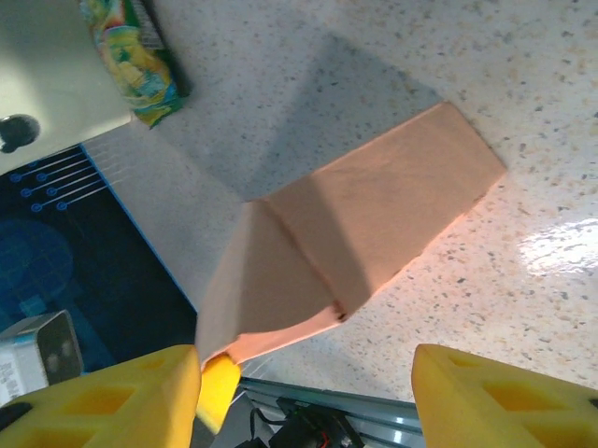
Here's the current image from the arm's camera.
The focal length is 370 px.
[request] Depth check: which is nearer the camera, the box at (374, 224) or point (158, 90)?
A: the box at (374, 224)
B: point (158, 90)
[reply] A
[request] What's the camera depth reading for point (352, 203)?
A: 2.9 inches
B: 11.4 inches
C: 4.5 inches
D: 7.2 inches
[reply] C
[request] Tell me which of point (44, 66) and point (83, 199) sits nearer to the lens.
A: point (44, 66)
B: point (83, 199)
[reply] A
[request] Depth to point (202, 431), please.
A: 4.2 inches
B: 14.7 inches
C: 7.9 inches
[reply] C
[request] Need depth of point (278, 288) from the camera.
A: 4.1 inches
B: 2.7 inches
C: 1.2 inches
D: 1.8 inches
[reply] A
